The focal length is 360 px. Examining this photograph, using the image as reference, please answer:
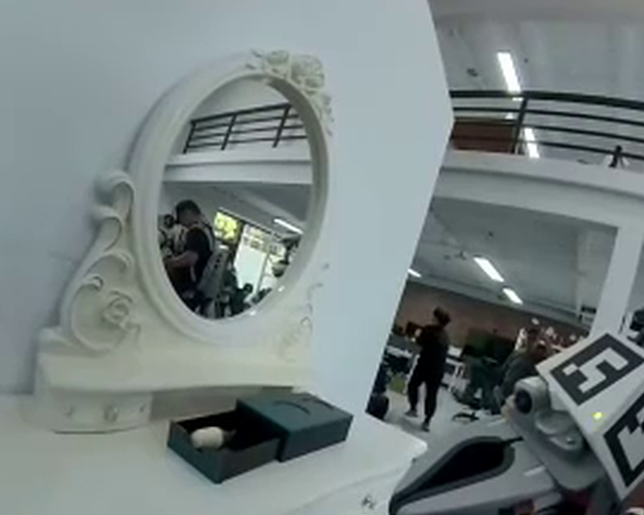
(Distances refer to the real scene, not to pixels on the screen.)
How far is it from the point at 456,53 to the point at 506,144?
1867 mm

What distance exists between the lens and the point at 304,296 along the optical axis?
109.0cm

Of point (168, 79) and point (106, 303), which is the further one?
point (168, 79)

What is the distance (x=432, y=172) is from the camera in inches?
66.02

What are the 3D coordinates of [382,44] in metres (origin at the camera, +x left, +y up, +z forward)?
(-0.197, 0.747, 1.212)

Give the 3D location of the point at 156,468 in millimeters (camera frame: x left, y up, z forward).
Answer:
(274, -322, 481)

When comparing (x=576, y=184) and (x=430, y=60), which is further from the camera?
(x=576, y=184)

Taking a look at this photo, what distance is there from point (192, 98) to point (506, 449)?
785 millimetres

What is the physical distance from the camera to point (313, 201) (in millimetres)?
1102

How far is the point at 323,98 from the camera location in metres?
0.980

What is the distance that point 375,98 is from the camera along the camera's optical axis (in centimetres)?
123.5

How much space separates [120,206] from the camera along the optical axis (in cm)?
64.3

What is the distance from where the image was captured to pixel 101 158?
649mm

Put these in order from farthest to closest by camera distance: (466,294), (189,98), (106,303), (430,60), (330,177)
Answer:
(466,294) → (430,60) → (330,177) → (189,98) → (106,303)

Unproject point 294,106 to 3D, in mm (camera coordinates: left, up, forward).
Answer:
(75, 410, 982)

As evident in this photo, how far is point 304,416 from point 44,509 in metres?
0.531

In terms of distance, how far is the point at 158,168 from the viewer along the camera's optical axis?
68.1 cm

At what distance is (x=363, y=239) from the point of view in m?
1.324

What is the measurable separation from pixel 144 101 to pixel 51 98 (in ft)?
0.578

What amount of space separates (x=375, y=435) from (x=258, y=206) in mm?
728

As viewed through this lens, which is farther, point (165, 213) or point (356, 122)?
point (356, 122)

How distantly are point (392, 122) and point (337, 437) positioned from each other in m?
1.112

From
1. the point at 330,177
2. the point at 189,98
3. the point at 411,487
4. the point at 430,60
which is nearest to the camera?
the point at 411,487
